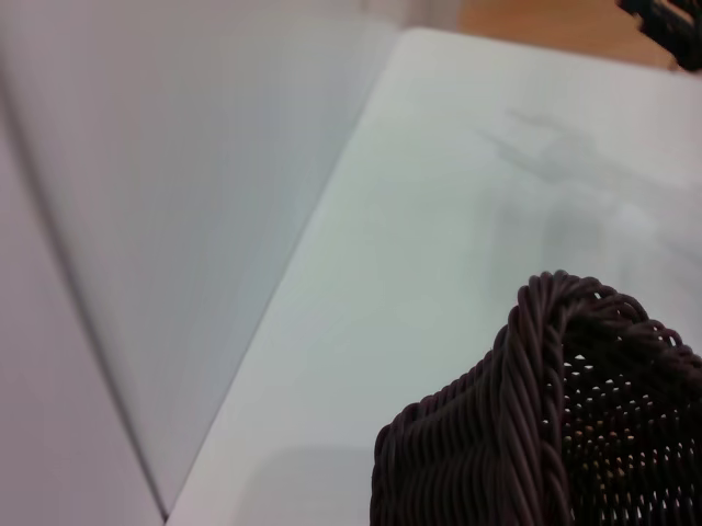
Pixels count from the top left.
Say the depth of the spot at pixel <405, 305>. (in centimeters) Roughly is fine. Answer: 53 cm
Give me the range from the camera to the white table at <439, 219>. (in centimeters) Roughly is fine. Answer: 60 cm
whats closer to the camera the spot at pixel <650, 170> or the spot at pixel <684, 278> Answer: the spot at pixel <684, 278>
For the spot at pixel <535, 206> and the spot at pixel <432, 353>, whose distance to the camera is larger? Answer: the spot at pixel <535, 206>
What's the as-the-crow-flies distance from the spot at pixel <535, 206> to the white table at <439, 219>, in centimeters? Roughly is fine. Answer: 10 cm
